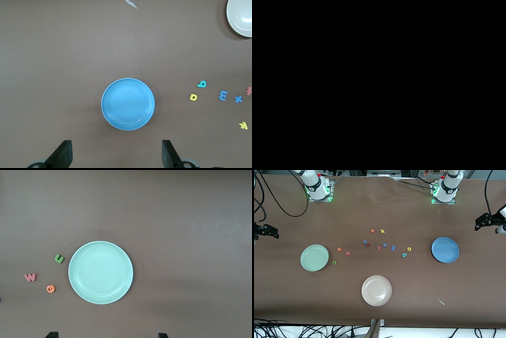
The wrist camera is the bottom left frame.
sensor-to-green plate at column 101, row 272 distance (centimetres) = 54.0
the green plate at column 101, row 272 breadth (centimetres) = 19.9
